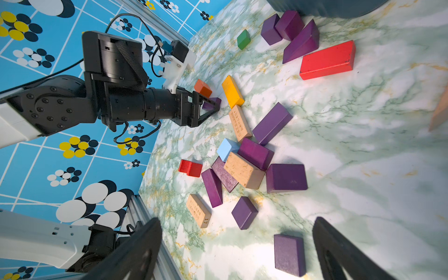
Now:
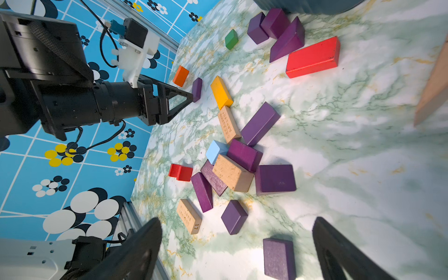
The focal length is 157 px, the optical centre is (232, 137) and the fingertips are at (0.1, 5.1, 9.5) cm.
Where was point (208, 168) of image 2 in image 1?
[218, 164]
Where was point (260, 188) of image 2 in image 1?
[272, 186]
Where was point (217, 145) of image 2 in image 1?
[229, 142]
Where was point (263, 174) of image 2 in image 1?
[274, 172]
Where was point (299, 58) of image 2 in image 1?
[314, 60]
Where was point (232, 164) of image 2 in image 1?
[243, 162]
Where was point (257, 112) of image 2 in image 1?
[269, 112]
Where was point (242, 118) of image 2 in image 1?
[253, 117]
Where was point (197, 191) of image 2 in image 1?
[207, 187]
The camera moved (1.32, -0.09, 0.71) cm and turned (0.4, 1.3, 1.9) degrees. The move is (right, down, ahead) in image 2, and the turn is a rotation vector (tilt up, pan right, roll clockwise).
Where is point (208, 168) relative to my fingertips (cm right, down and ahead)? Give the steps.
Match in image 1: (218, 164)
Lens distortion: small
Without the rotation = (218, 164) rotated by (-0.4, -1.3, -1.9) degrees = (215, 166)
Parallax in x = 215 − 208 = 7 px, too small to triangulate
Depth by eye ≈ 27.0 cm
Right of the camera ≈ -4.2 cm
Down from the camera ≈ 5.0 cm
From the fingertips = (right, down, depth) − fingertips = (-4.2, 5.0, 27.0) − (0.1, 5.1, 9.5) = (-4.3, -0.1, 17.5) cm
Between the fingers? no
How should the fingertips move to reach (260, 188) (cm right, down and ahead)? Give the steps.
Match in image 1: (272, 186)
Lens distortion: small
Without the rotation = (272, 186) rotated by (-0.4, -1.3, -1.9) degrees = (270, 186)
Parallax in x = 270 − 260 = 10 px
Pixels from centre = 270 − 232 = 38 px
Depth = (focal length × move right − pixels from centre × move ahead) / parallax = (157 × 1.32 − 38 × 0.71) / 10 = (207.24 − 26.98) / 10 = 180.26 / 10 = 18.0 cm
Right of the camera ≈ 3.2 cm
Down from the camera ≈ 5.5 cm
From the fingertips = (right, down, depth) − fingertips = (3.2, 5.5, 18.0) − (0.1, 5.1, 9.5) = (3.1, 0.4, 8.5) cm
Between the fingers? no
